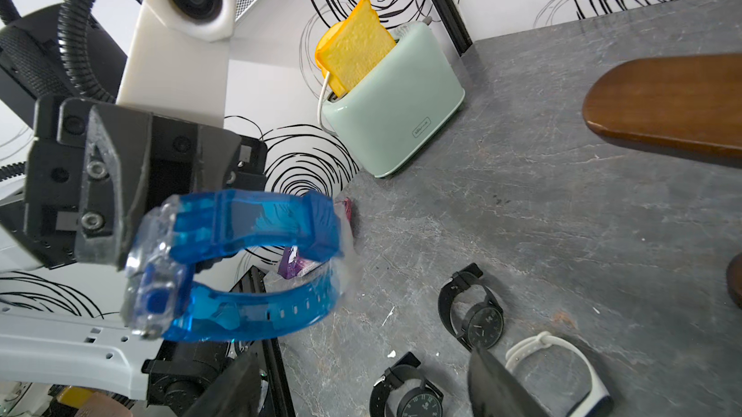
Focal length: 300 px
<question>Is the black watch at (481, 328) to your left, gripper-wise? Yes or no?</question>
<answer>No.</answer>
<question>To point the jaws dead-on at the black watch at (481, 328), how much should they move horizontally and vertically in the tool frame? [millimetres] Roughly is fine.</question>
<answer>102 mm right and 136 mm down.</answer>
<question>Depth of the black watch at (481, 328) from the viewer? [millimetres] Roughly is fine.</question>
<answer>271 mm.</answer>
